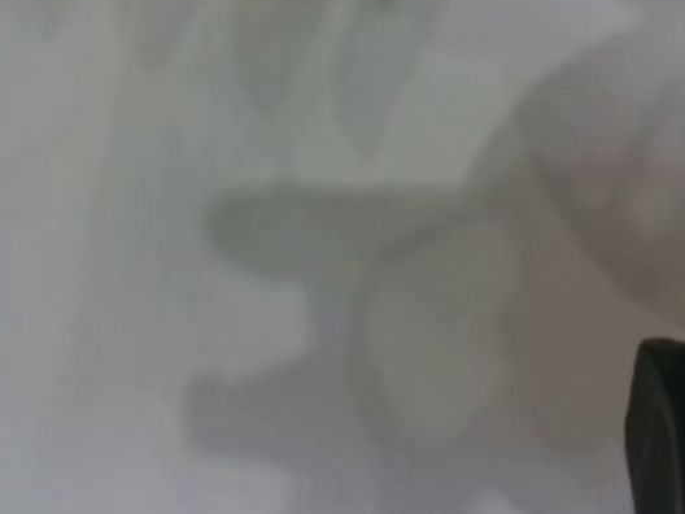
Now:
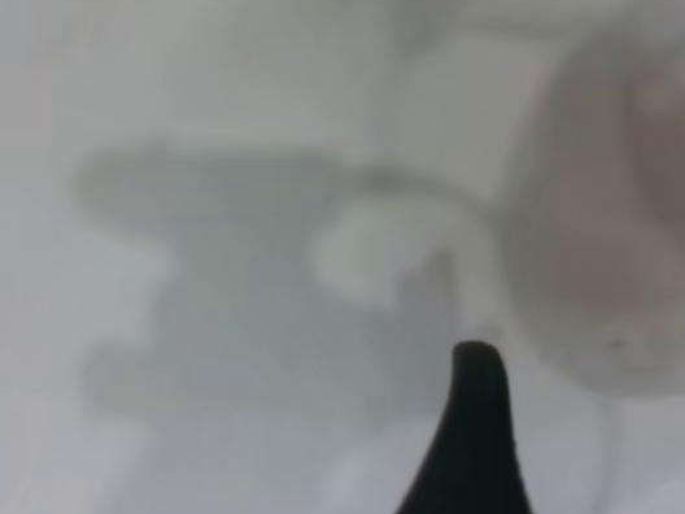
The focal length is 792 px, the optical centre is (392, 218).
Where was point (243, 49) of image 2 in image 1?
[181, 238]
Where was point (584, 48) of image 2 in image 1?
[529, 98]
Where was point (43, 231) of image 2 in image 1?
[53, 487]
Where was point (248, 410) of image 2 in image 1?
out of view
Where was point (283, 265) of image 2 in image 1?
[296, 434]
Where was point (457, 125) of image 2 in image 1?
[423, 227]
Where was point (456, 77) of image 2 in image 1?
[404, 180]
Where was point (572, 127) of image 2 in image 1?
[546, 183]
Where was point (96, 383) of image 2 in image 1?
out of view
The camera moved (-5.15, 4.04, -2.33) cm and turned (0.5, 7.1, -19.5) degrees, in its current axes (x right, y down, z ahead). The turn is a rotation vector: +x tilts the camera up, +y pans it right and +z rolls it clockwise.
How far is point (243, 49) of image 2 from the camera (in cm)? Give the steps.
Match in image 1: (181, 238)
Lens distortion: small
Corrected for the turn = (181, 238) rotated by (-0.5, -7.1, 19.5) degrees = (78, 154)
Disparity in x = 78 - 243 = -165 px
Pixels from centre = 78 - 392 = -314 px
Depth = (focal length * move right - pixels from centre * move ahead) / disparity = (792 * (-5.15) - (-314) * (-2.33)) / (-165) = (-4078.8 - 731.62) / (-165) = -4810.42 / (-165) = 29.2 cm
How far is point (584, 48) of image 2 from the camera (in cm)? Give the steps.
Match in image 1: (529, 98)
Lens distortion: small
Corrected for the turn = (529, 98) rotated by (-0.5, -7.1, 19.5) degrees = (462, 142)
Disparity in x = 462 - 584 = -122 px
Pixels from centre = 462 - 392 = 70 px
Depth = (focal length * move right - pixels from centre * move ahead) / disparity = (792 * (-5.15) - 70 * (-2.33)) / (-122) = (-4078.8 - (-163.1)) / (-122) = -3915.7 / (-122) = 32.1 cm
